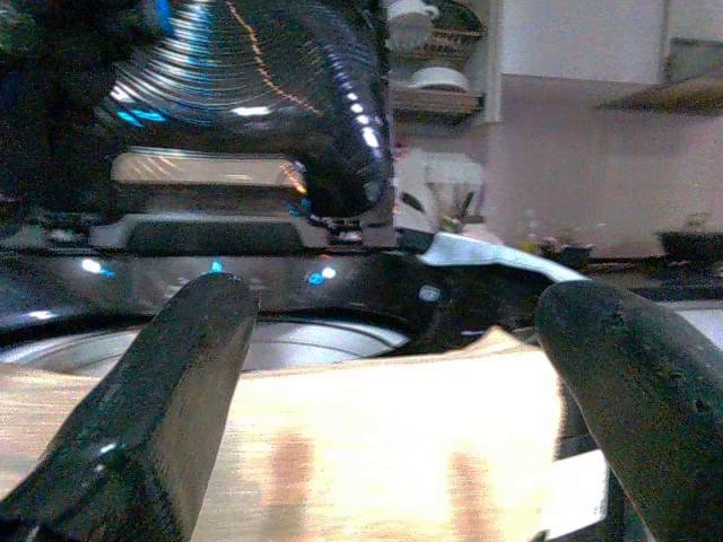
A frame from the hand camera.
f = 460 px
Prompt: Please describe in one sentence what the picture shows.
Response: The picture shows a blurry, close-up view between two dark gripper fingers, with a pale wood-toned surface in front, glossy black equipment behind it, and shelves holding white dishes in the background.

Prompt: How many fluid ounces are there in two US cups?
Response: There are 16 US fluid ounces in two US cups.

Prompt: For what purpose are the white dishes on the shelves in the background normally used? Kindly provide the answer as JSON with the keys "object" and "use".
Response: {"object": "white dishes", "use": "holding or serving food"}

Prompt: I want to know how far the point at column 301, row 419 is from the point at pixel column 373, row 462. Use a full sentence.
Response: A straight line from the point at column 301, row 419 to the point at pixel column 373, row 462 would be 4.2 cm long.

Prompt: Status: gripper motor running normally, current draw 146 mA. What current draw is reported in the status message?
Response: The reported current draw is 146 mA.

Prompt: Estimate the camera's range to the point at column 301, row 419. Use a full sentence.
Response: The distance from the camera to the point at column 301, row 419 comes out to 22.0 cm.

Prompt: Which object lies further away from the lens, the point at pixel column 373, row 462 or the point at column 66, row 36? Use a full sentence.
Response: Between the point at pixel column 373, row 462 and the point at column 66, row 36, the object deeper in the scene is the point at column 66, row 36.

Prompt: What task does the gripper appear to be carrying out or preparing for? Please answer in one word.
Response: Grasping

